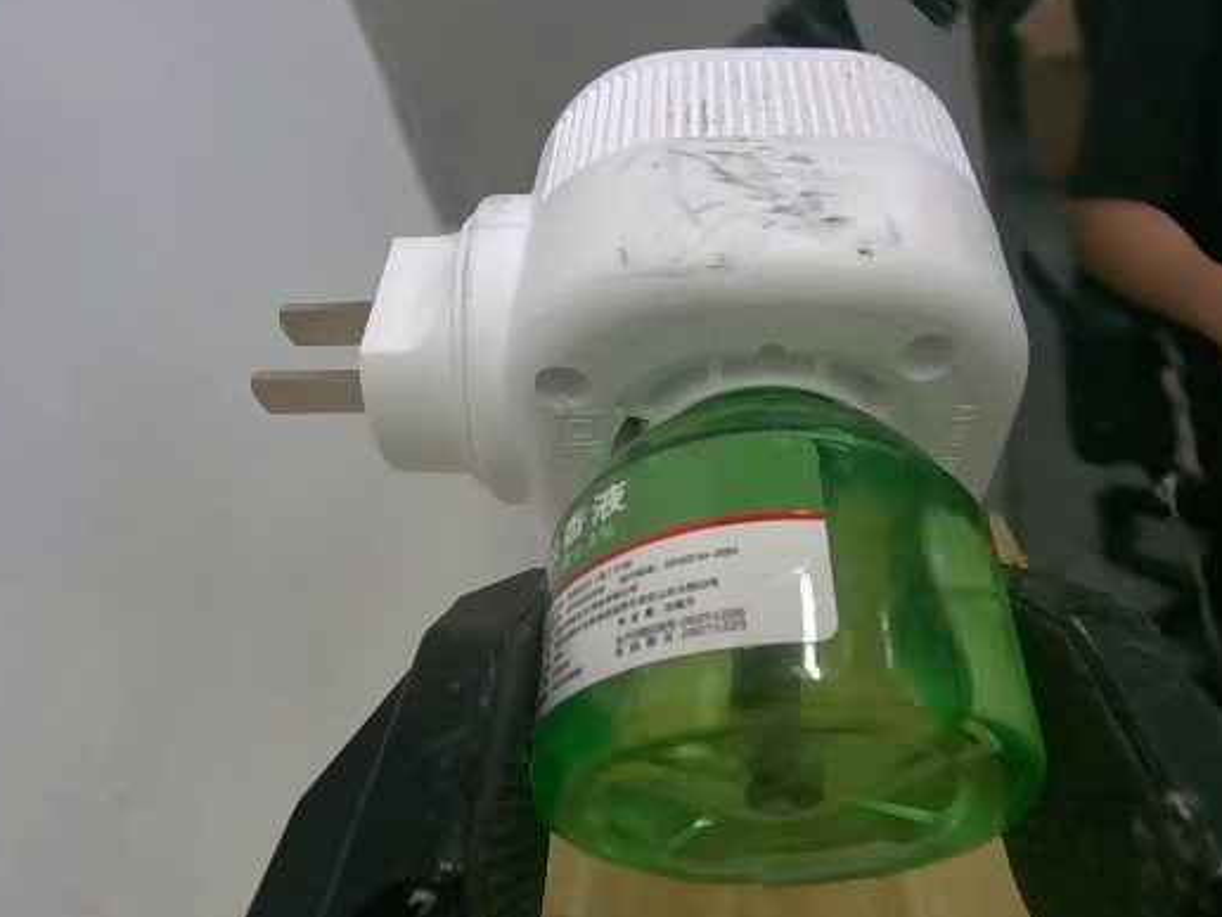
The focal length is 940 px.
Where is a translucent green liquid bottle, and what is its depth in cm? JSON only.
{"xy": [785, 688], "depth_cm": 6.3}
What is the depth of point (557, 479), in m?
0.100
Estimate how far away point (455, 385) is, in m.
0.101
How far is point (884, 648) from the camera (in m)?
0.065
